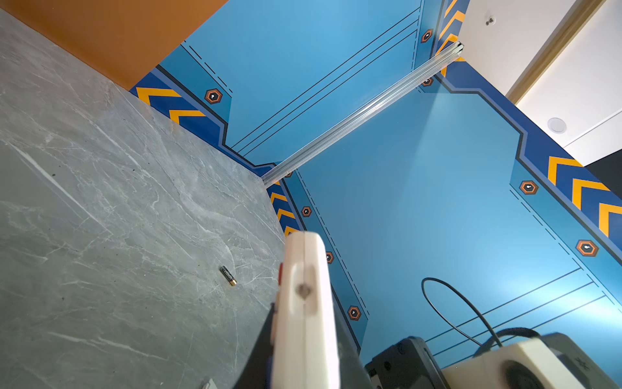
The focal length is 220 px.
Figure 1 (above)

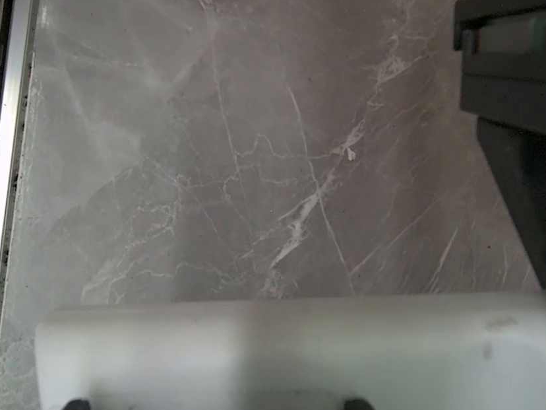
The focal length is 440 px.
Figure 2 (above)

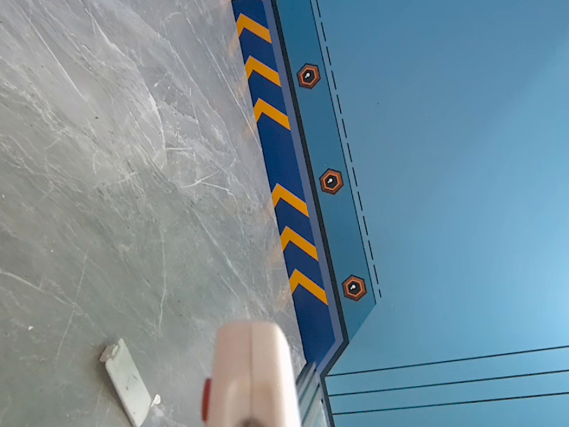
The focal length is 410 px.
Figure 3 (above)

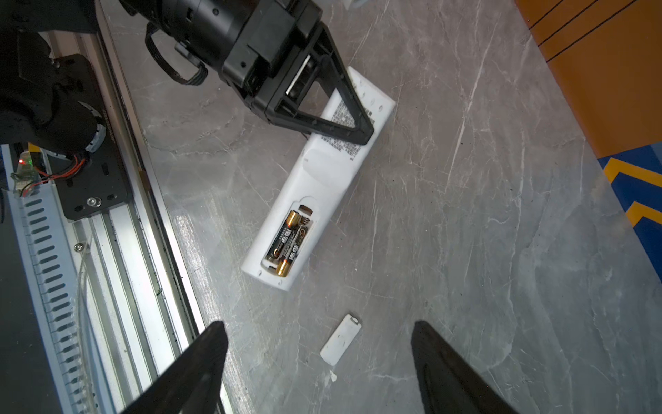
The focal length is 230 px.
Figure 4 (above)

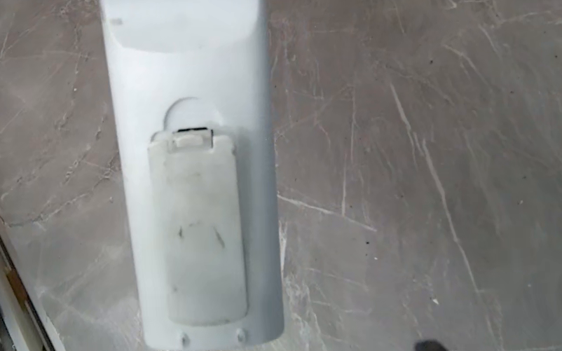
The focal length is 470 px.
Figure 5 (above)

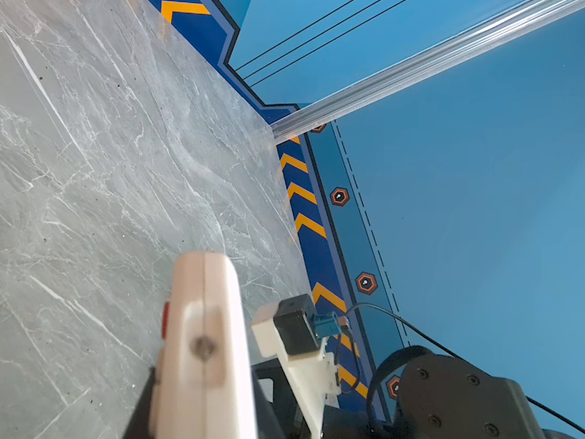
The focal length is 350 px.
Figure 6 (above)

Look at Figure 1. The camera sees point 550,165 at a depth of 0.676 m.
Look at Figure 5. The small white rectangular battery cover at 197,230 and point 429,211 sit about 0.191 m from each other.
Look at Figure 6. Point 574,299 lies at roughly 0.761 m from the camera.
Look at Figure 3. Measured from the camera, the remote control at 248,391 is 0.067 m away.
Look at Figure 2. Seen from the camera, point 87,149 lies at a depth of 0.234 m.
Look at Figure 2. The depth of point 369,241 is 0.297 m.
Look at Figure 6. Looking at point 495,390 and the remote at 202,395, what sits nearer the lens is the remote at 202,395.
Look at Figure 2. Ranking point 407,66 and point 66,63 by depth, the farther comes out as point 407,66.
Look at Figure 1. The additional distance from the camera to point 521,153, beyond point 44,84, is 0.401 m.
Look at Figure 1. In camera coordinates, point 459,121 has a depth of 0.801 m.
